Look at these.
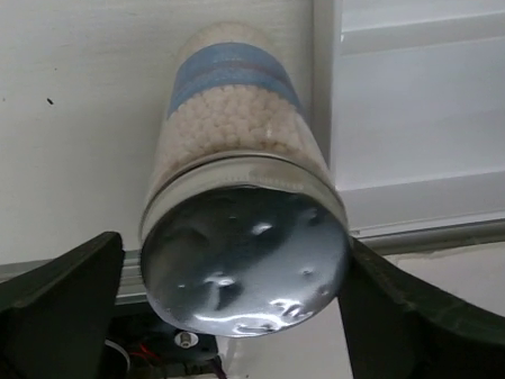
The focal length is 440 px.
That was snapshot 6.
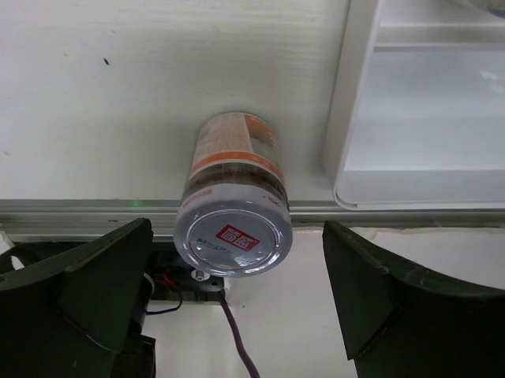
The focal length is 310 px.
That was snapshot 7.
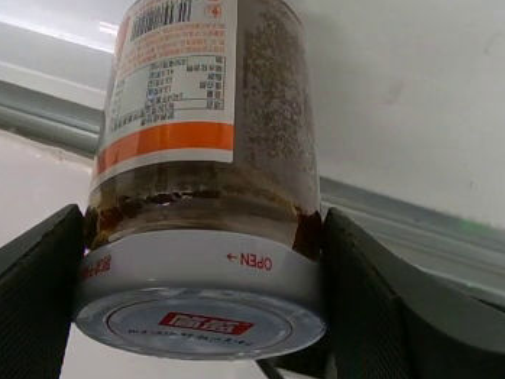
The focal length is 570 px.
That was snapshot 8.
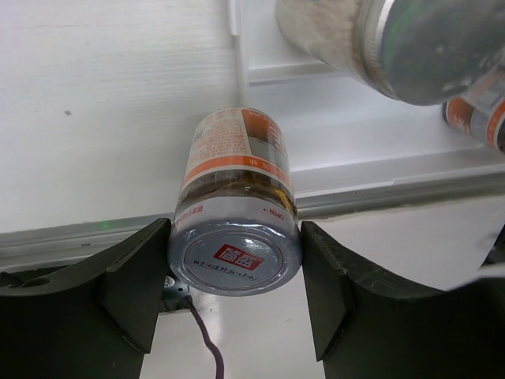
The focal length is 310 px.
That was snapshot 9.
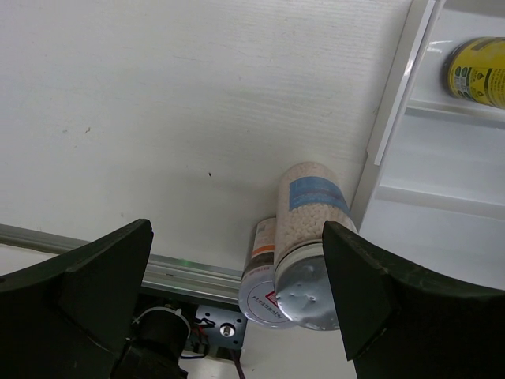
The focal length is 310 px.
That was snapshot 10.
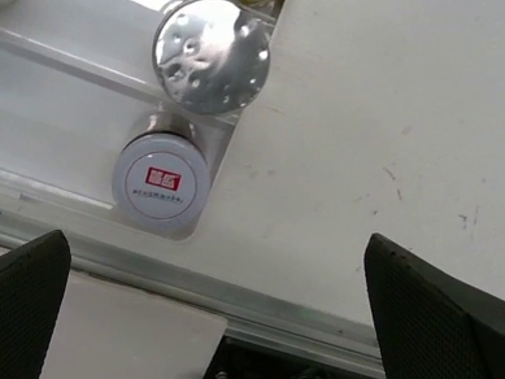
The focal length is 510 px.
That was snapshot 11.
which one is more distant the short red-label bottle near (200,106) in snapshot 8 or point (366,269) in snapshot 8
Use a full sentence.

Out of the short red-label bottle near (200,106) in snapshot 8 and point (366,269) in snapshot 8, the one further from the camera is the short red-label bottle near (200,106) in snapshot 8.

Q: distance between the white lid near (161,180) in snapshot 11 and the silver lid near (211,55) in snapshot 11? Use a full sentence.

The white lid near (161,180) in snapshot 11 and the silver lid near (211,55) in snapshot 11 are 100 mm apart.

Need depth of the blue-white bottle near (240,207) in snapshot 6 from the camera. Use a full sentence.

Relative to the camera, the blue-white bottle near (240,207) in snapshot 6 sits at a depth of 106 mm.

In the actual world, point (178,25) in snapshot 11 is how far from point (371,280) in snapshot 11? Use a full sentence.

From point (178,25) in snapshot 11 to point (371,280) in snapshot 11 it is 157 mm.

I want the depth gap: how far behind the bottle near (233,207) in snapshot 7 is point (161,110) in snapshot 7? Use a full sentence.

The difference in camera distance, point (161,110) in snapshot 7 minus the bottle near (233,207) in snapshot 7, is 70 mm.

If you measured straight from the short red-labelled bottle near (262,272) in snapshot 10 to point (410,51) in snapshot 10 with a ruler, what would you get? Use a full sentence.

The Euclidean distance from the short red-labelled bottle near (262,272) in snapshot 10 to point (410,51) in snapshot 10 measures 194 mm.

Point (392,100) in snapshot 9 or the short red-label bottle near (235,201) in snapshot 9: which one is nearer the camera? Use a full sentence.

When point (392,100) in snapshot 9 and the short red-label bottle near (235,201) in snapshot 9 are compared by distance to the camera, the closer is the short red-label bottle near (235,201) in snapshot 9.

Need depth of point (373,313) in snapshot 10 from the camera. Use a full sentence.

Point (373,313) in snapshot 10 has a depth from the camera of 89 mm.

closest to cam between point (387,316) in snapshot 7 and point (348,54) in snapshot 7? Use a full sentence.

Between point (387,316) in snapshot 7 and point (348,54) in snapshot 7, the one closer to the camera is point (387,316) in snapshot 7.

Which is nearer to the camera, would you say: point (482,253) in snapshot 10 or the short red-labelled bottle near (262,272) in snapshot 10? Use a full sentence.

Looking at point (482,253) in snapshot 10 and the short red-labelled bottle near (262,272) in snapshot 10, the camera sits closer to the short red-labelled bottle near (262,272) in snapshot 10.

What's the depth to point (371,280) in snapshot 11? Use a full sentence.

The depth of point (371,280) in snapshot 11 is 141 mm.

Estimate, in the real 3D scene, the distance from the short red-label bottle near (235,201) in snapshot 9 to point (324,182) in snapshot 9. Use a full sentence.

Going straight from the short red-label bottle near (235,201) in snapshot 9 to point (324,182) in snapshot 9 covers 192 mm.

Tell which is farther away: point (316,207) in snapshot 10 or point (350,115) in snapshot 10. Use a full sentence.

Seen from the camera, of point (316,207) in snapshot 10 and point (350,115) in snapshot 10 the further one is point (350,115) in snapshot 10.

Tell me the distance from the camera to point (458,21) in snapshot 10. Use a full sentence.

The range from the camera to point (458,21) in snapshot 10 is 229 mm.

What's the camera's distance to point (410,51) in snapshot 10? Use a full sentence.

From the lens, point (410,51) in snapshot 10 is about 214 mm away.

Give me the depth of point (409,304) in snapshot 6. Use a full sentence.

The estimated depth of point (409,304) in snapshot 6 from the camera is 86 mm.

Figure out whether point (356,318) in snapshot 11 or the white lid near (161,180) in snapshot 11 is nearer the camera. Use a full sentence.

Between the white lid near (161,180) in snapshot 11 and point (356,318) in snapshot 11, the lens is nearest to the white lid near (161,180) in snapshot 11.

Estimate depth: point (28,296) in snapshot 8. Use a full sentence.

Looking through the camera, point (28,296) in snapshot 8 is about 105 mm away.

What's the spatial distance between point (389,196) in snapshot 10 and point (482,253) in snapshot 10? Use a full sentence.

In the real scene, point (389,196) in snapshot 10 and point (482,253) in snapshot 10 are separated by 119 mm, point to point.

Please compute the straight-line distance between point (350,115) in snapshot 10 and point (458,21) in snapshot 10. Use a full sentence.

The direct distance between point (350,115) in snapshot 10 and point (458,21) in snapshot 10 works out to 100 mm.

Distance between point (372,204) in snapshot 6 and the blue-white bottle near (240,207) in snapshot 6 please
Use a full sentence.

Point (372,204) in snapshot 6 and the blue-white bottle near (240,207) in snapshot 6 sit about 183 mm from each other.

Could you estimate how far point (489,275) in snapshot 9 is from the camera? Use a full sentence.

The picture puts point (489,275) in snapshot 9 at a depth of 451 mm.

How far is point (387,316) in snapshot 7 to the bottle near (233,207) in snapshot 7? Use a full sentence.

The segment joining point (387,316) in snapshot 7 and the bottle near (233,207) in snapshot 7 has a length of 80 mm.

